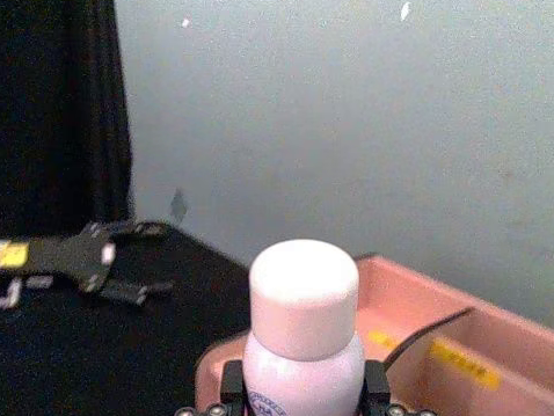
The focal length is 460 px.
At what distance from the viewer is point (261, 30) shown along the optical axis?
62.6cm

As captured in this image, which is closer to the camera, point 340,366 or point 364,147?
point 340,366

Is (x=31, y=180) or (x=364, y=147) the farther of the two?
(x=31, y=180)

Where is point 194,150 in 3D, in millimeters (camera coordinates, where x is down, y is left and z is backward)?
(-103, 148, -827)

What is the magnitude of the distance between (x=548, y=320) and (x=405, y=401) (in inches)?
6.66

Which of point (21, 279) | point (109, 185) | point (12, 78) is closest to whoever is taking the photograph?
point (21, 279)

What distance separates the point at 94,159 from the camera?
1.001 m

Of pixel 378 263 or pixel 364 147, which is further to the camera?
pixel 364 147

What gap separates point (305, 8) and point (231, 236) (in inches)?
14.97

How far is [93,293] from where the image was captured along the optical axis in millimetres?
380

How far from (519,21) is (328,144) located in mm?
246

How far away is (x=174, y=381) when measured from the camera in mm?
452

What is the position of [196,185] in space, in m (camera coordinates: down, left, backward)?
(-0.040, 0.147, -0.842)

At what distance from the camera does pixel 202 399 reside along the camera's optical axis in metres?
0.344

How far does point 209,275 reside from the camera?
2.315ft

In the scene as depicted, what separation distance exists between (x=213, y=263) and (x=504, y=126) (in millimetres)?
495

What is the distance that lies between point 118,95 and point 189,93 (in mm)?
284

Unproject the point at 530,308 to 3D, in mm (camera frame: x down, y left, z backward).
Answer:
(91, -227, -400)

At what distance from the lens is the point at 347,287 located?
12.6 centimetres

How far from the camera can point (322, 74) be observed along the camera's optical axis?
553 mm

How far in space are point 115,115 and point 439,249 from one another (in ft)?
2.616

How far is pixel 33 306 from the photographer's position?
0.587 m

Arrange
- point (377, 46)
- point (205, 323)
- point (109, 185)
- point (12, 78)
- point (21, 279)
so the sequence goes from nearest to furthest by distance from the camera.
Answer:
point (21, 279) < point (377, 46) < point (205, 323) < point (12, 78) < point (109, 185)
